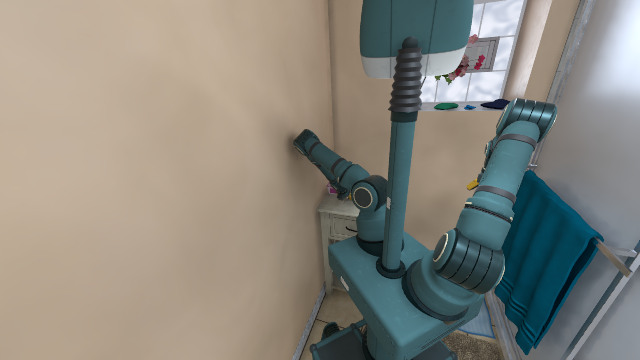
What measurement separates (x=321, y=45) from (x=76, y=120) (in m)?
1.15

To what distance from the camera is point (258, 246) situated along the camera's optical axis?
2.853 feet

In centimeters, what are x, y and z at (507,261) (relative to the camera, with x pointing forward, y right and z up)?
(118.5, 95.5, -41.5)

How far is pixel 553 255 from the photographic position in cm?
84.9

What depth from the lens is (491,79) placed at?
1404mm

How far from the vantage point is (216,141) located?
0.63m

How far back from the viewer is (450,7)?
0.39 m

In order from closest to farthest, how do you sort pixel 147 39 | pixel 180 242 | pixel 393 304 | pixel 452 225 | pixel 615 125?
1. pixel 147 39
2. pixel 180 242
3. pixel 393 304
4. pixel 615 125
5. pixel 452 225

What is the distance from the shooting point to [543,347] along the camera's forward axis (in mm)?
1006

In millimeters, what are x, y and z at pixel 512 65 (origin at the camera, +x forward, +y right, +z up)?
(1323, 1095, 651)

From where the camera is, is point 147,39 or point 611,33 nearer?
point 147,39

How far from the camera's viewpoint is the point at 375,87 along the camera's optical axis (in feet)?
4.49

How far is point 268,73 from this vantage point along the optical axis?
823 millimetres

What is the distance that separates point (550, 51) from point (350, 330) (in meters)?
1.52

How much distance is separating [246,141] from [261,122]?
0.347 feet

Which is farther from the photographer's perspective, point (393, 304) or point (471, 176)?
point (471, 176)

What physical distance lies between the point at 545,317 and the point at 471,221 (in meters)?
0.79

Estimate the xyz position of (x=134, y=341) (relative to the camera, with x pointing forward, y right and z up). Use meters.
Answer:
(0.479, -0.382, -0.333)

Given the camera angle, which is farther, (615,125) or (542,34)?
(542,34)

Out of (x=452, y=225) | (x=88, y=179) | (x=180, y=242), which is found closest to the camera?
(x=88, y=179)

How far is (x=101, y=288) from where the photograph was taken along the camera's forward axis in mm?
416

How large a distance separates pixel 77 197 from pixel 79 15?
0.28 m

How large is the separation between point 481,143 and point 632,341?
3.014ft
